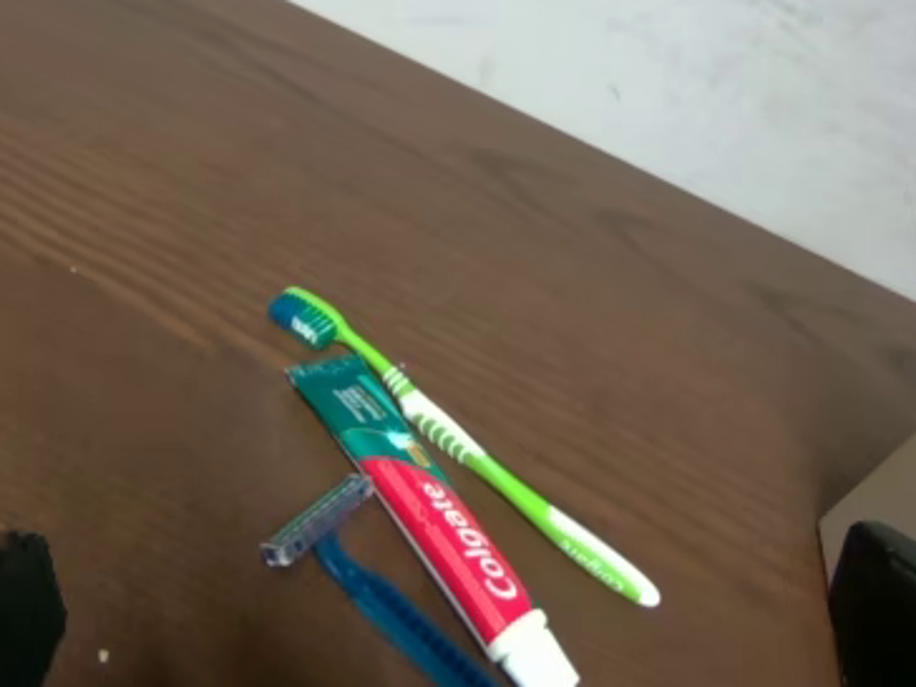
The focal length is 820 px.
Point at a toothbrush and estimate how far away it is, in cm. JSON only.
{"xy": [300, 308], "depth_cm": 33.3}
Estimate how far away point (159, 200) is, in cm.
37.0
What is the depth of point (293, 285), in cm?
35.8
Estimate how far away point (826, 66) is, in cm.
53.3
